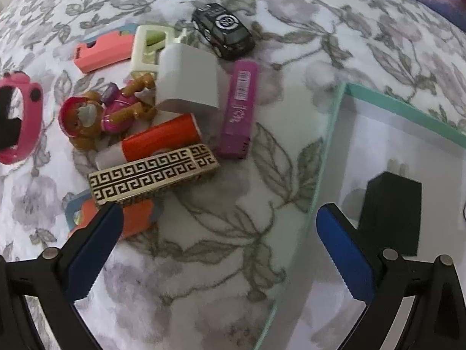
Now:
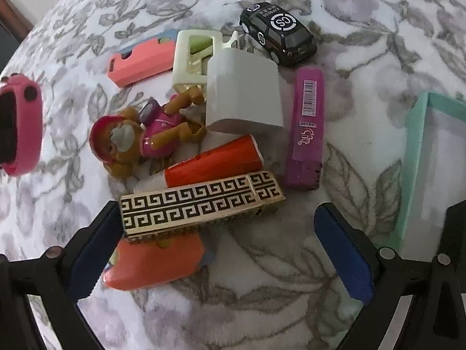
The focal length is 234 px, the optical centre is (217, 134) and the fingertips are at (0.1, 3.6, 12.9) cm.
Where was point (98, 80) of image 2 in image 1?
[64, 66]
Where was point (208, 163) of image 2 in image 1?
[156, 136]
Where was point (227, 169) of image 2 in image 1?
[171, 141]
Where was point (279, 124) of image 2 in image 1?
[215, 106]
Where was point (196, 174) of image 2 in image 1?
[147, 145]
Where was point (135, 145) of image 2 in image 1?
[97, 121]
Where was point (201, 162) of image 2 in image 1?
[151, 135]
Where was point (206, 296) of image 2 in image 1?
[156, 250]
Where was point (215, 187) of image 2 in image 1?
[163, 159]
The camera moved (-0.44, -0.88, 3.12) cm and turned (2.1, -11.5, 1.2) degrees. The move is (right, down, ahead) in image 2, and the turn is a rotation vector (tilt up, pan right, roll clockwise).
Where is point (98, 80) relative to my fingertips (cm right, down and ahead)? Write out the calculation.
Same point in image 1: (64, 66)
Lens distortion: too large to triangulate
Estimated depth ≈ 21.7 cm
Right of the camera ≈ -12.5 cm
Down from the camera ≈ -5.7 cm
From the fingertips = (right, down, depth) − fingertips = (-12.5, -5.7, 21.7) − (0.1, 3.6, 12.9) = (-12.6, -9.3, 8.8) cm
Is that point where the fingertips would close? no
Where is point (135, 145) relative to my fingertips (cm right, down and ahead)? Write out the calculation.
Same point in image 1: (97, 121)
Lens distortion: too large to triangulate
Estimated depth ≈ 13.8 cm
Right of the camera ≈ -5.1 cm
Down from the camera ≈ 0.6 cm
From the fingertips = (right, down, depth) − fingertips = (-5.1, 0.6, 13.8) − (0.1, 3.6, 12.9) = (-5.2, -3.0, 0.9) cm
Is that point where the fingertips would close? no
